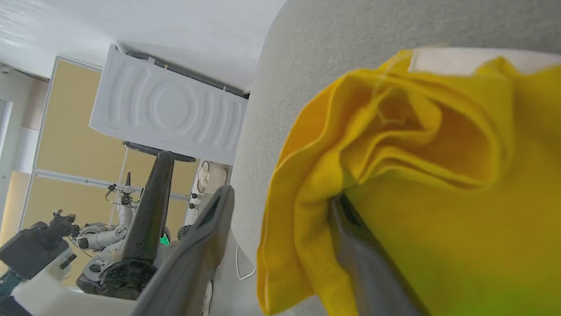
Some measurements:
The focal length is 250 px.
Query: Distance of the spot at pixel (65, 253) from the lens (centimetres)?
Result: About 20.7 centimetres.
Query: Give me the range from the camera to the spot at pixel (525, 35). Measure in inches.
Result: About 4.3 inches.
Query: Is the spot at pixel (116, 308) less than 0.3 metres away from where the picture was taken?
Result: Yes.
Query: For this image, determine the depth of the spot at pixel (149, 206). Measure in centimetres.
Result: About 21.3 centimetres.
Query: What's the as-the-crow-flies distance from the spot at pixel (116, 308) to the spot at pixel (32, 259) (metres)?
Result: About 0.088 metres.
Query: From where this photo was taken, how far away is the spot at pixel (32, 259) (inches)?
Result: About 7.7 inches.
